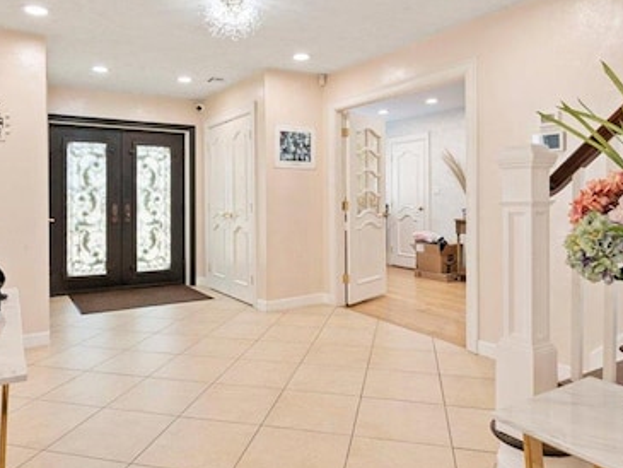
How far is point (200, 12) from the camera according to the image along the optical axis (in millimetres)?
3076

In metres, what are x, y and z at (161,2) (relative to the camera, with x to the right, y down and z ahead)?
(-0.99, -1.52, 2.89)

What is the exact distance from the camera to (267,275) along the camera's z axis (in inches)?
186

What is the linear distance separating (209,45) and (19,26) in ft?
4.67

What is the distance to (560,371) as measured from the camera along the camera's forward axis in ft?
10.1

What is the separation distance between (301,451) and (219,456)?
371 mm

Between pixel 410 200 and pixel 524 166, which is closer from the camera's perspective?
pixel 524 166

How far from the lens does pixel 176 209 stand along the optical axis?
6185 mm

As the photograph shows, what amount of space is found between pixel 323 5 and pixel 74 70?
2.85m

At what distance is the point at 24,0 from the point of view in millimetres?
2774

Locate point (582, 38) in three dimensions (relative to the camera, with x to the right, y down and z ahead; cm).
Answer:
(162, -119, 283)

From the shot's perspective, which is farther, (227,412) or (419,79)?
(419,79)

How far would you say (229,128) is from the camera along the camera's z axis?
211 inches

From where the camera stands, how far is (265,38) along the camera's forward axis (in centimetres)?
365

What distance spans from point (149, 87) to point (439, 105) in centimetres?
394

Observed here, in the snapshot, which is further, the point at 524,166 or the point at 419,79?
the point at 419,79

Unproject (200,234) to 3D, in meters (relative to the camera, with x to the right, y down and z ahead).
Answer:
(-1.50, 0.00, 6.15)

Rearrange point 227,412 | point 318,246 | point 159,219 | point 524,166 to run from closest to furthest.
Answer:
point 524,166, point 227,412, point 318,246, point 159,219

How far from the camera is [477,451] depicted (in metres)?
2.25

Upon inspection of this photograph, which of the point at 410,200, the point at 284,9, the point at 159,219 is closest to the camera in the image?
the point at 284,9

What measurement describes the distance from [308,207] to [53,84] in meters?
3.20

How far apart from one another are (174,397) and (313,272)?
249cm

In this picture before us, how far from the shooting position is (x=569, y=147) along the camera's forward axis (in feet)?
9.96
